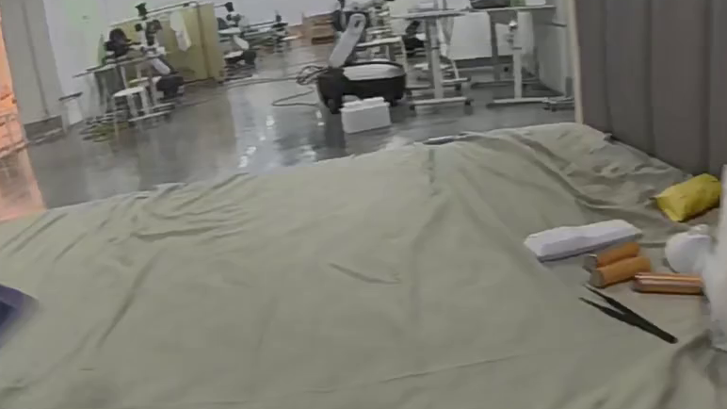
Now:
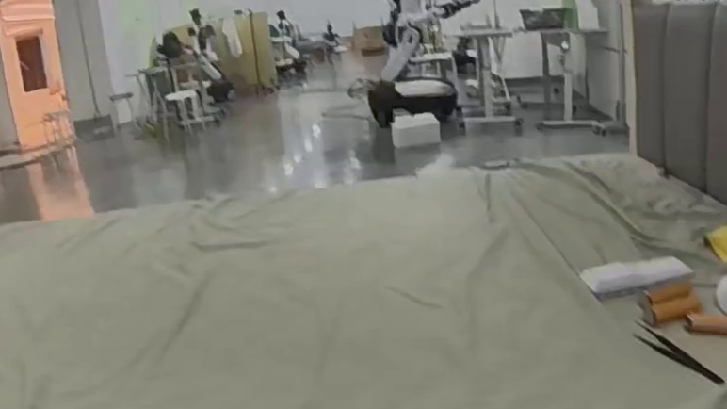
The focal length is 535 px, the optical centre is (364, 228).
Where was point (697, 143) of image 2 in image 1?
[642, 106]
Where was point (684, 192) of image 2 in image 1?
[631, 156]
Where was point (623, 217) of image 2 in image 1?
[569, 183]
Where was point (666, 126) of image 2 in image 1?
[610, 91]
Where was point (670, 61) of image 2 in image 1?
[611, 24]
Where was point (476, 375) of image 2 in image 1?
[417, 346]
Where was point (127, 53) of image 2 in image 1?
[75, 52]
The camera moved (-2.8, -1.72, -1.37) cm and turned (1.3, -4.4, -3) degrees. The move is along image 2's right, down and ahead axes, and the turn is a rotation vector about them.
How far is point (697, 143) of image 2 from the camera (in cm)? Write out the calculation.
Match in image 1: (642, 106)
Lens distortion: too large to triangulate
Estimated depth ~ 84.7 cm
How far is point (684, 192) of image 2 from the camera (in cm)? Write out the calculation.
Match in image 1: (631, 156)
Lens distortion: too large to triangulate
Estimated depth ~ 86.1 cm
